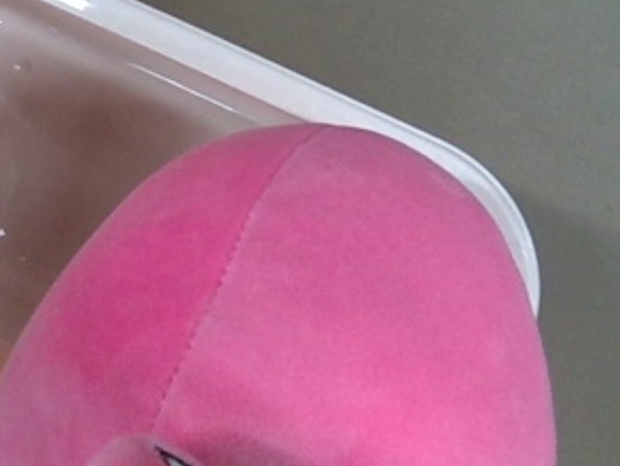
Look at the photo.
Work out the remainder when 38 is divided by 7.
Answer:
The remainder is 3.
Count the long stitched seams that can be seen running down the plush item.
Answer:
There is one long stitched seam.
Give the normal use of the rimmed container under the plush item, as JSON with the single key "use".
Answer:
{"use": "holding or storing things"}
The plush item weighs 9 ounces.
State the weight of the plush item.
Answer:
The plush item weighs 9 ounces.
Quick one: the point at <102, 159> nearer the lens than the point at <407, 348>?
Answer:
no
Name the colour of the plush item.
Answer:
The plush item is pink.
